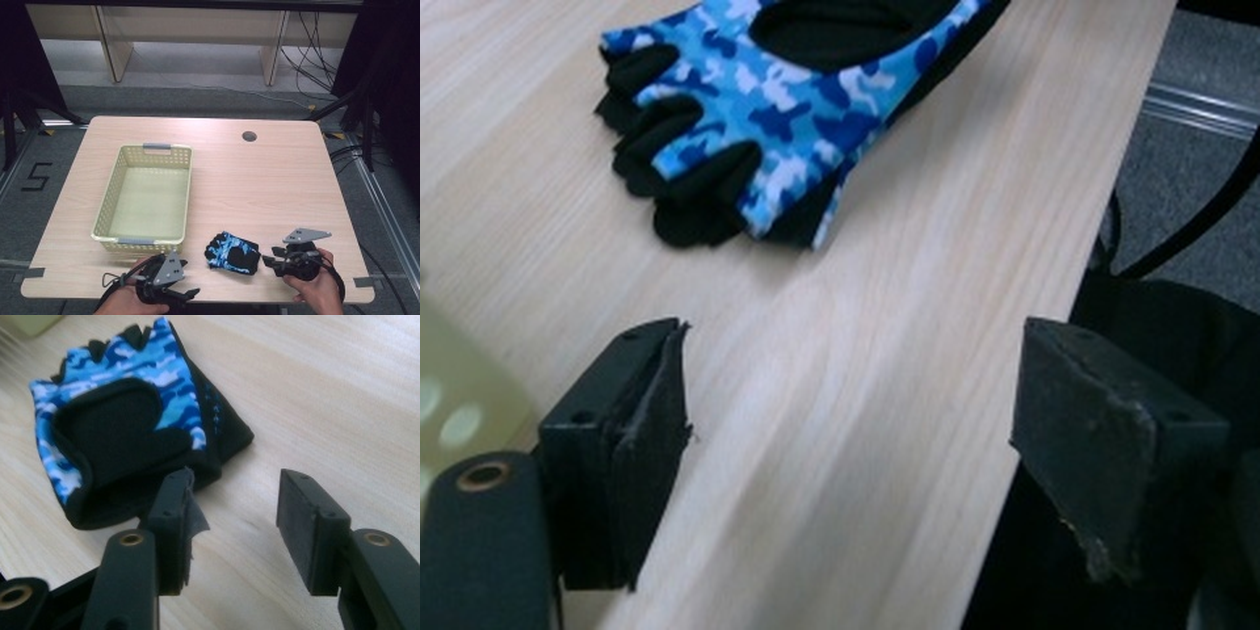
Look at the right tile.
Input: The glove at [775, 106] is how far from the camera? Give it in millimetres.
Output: Depth: 161 mm.
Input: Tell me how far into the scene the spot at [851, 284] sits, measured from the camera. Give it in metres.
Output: The spot at [851, 284] sits about 0.159 m away.
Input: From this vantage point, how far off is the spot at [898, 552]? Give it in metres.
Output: The camera is 0.126 m from the spot at [898, 552].
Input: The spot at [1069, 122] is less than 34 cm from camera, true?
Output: Yes
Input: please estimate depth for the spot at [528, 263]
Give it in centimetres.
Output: The depth is 16.0 cm.
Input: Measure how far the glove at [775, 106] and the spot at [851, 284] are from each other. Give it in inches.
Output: 2.2 in
